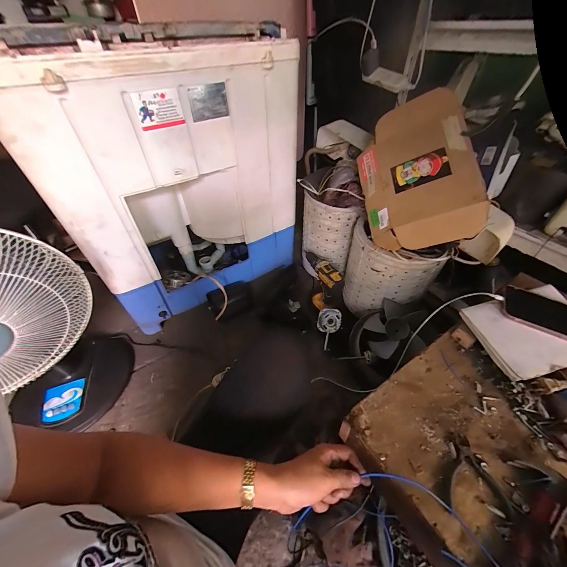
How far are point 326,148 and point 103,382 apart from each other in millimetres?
1089

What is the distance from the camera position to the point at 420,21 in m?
0.639

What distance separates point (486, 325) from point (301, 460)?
0.439 meters

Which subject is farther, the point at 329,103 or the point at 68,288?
the point at 329,103

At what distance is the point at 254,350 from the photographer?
922mm

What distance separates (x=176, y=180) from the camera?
0.669m

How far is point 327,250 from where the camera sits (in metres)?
0.983

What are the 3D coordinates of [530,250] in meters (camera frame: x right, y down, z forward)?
(0.626, -0.085, 0.648)

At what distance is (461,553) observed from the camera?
0.324 metres

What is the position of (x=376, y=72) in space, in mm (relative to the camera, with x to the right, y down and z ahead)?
(272, -616, 746)

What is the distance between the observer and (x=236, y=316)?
3.228ft

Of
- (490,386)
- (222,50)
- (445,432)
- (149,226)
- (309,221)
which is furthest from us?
(309,221)

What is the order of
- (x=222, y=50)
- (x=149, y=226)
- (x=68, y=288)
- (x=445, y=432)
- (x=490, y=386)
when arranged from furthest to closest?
1. (x=149, y=226)
2. (x=68, y=288)
3. (x=222, y=50)
4. (x=490, y=386)
5. (x=445, y=432)

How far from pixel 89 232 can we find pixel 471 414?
906mm

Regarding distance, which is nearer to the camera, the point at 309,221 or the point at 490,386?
the point at 490,386

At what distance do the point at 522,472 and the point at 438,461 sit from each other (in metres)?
0.115

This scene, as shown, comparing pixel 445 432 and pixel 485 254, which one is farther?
pixel 485 254

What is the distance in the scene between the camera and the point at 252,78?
0.629m

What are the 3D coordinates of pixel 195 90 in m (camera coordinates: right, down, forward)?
(-0.201, -0.442, 0.584)

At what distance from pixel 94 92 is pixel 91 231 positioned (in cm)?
30.8

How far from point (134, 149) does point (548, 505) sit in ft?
3.096

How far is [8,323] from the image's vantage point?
49.3 centimetres

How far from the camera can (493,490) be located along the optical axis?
14.47 inches
